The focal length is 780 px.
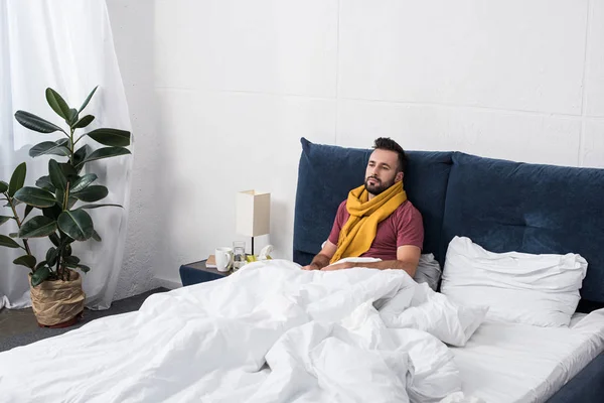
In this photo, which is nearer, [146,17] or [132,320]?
[132,320]

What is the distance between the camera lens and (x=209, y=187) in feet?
16.0

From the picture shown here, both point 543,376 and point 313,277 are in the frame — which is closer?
point 543,376

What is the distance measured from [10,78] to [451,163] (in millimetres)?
2622

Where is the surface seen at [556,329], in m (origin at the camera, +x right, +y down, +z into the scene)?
(1.01, 0.51, 3.11)

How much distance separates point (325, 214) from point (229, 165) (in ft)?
3.43

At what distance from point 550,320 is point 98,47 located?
2978 mm

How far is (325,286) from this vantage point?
3018mm

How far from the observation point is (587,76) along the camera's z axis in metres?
3.41

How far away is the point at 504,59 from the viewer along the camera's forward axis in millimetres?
3619

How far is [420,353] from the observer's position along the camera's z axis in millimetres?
2588

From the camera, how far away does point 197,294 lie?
3.15 m

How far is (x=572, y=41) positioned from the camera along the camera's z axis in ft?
11.2

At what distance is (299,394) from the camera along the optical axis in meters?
2.26

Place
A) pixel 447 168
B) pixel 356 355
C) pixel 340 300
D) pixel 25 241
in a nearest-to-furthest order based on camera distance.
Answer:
pixel 356 355, pixel 340 300, pixel 447 168, pixel 25 241

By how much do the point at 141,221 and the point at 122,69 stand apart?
38.9 inches

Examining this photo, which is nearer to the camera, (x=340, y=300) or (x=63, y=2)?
(x=340, y=300)

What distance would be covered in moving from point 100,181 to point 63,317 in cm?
84

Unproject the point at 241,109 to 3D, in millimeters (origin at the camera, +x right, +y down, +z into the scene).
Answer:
(-364, -551, 4660)

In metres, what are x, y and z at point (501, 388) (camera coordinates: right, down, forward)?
(0.65, 0.61, 2.53)

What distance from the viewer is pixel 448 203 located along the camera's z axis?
356 cm

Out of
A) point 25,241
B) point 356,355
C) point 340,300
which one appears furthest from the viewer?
point 25,241

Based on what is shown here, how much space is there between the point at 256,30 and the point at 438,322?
2.32 meters
